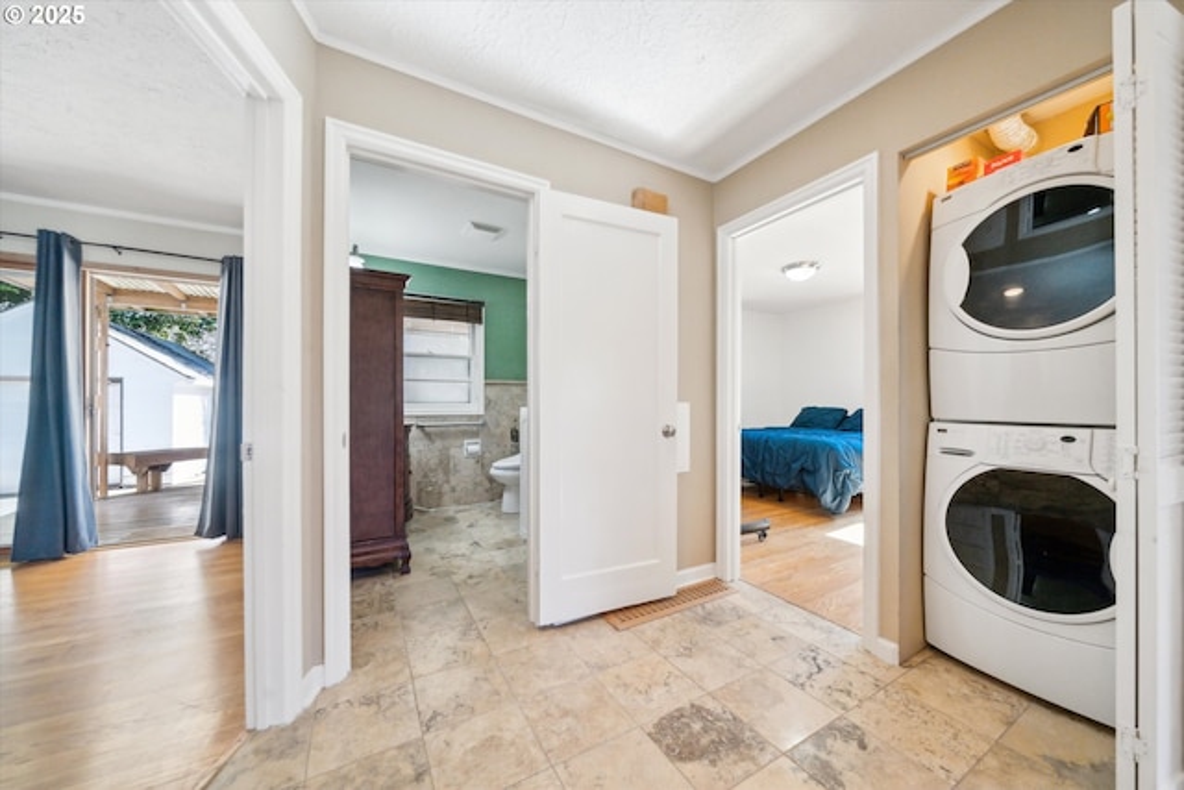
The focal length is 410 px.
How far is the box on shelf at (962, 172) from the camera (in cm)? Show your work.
Edges: (946, 180), (983, 165)
Actual size ≈ 16.3 cm
Size in the image = √((983 − 946)² + (180 − 165)²) = 40 px
Depth = focal length × actual size / size in the image = 410 × 16.3 / 40 = 167.1 cm
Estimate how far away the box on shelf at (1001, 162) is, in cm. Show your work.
Edges: (983, 169), (1023, 152)
Actual size ≈ 16.7 cm
Size in the image = √((1023 − 983)² + (169 − 152)²) = 43 px
Depth = focal length × actual size / size in the image = 410 × 16.7 / 43 = 159.2 cm
